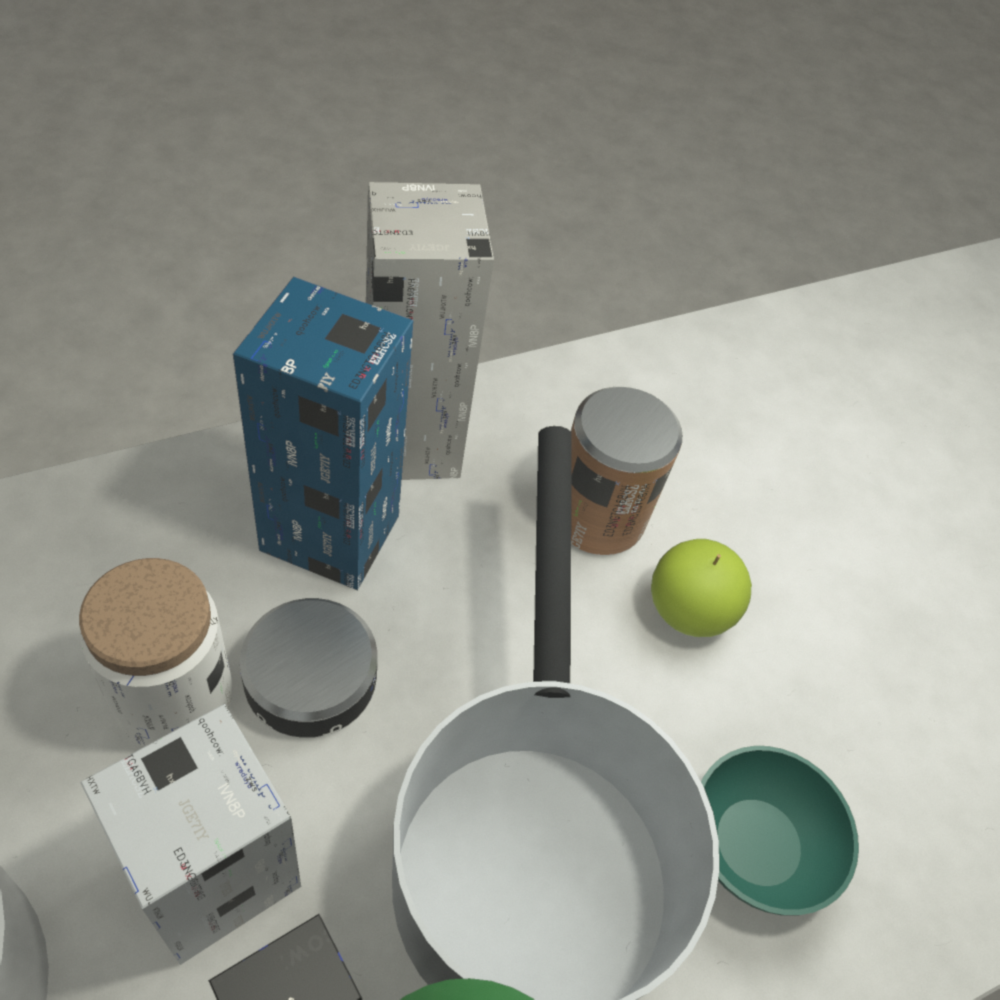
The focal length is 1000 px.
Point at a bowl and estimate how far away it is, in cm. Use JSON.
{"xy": [780, 831], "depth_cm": 62.4}
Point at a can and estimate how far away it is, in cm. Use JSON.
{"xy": [309, 667], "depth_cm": 61.5}
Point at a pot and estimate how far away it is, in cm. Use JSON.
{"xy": [552, 819], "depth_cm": 61.0}
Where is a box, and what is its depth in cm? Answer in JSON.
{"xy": [197, 832], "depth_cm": 46.2}
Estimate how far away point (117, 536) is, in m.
0.692
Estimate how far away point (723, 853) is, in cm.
61.1
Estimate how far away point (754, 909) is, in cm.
59.8
